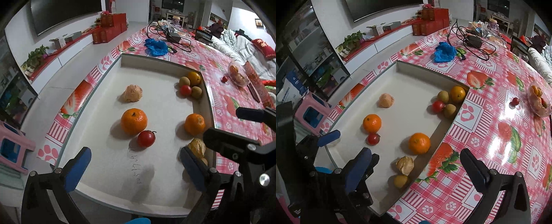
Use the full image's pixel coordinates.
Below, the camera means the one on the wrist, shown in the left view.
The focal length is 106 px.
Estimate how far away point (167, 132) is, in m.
0.164
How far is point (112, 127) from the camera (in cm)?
16.5
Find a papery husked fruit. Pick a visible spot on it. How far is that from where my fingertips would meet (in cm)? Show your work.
Where the fingertips would meet: at (135, 145), depth ≈ 13.1 cm
Papery husked fruit: at (132, 93), depth ≈ 17.8 cm
Ahead = object depth - fingertip depth = 17.8 - 13.1 = 4.7 cm
Right of the fingertips ≈ -0.4 cm
Down from the fingertips ≈ -7.6 cm
Distance = sqrt(ahead^2 + right^2 + down^2) = sqrt(4.7^2 + (-0.4)^2 + (-7.6)^2) = 8.9 cm
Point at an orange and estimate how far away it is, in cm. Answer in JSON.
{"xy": [134, 121], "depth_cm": 13.7}
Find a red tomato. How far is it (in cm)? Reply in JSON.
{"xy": [146, 139], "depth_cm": 13.6}
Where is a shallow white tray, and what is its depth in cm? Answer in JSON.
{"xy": [155, 75], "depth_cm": 23.5}
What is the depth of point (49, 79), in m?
0.991
